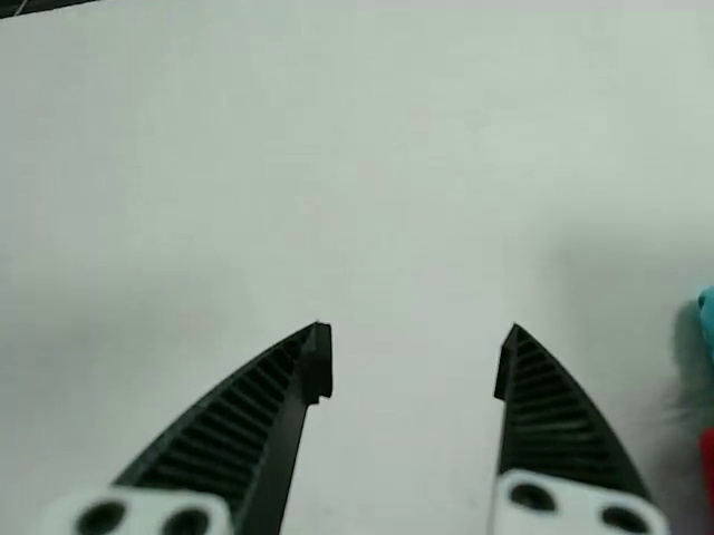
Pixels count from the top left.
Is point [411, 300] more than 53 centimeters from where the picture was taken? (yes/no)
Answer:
No
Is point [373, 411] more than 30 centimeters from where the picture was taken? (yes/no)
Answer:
No
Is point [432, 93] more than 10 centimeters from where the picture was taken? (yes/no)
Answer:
Yes
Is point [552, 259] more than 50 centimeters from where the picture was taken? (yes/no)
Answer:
No
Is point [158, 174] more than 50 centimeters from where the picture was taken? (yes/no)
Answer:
No
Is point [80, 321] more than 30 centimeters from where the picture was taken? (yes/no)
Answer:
No
